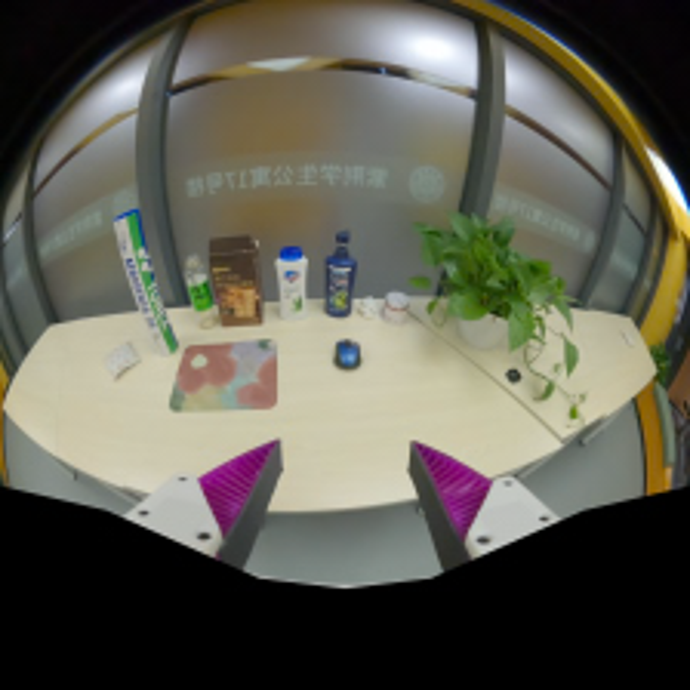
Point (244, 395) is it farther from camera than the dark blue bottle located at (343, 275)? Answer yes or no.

no

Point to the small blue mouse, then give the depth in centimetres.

(349, 358), 60.4 cm

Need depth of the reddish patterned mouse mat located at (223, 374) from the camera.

57.6 cm

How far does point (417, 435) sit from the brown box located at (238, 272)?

54.2 cm

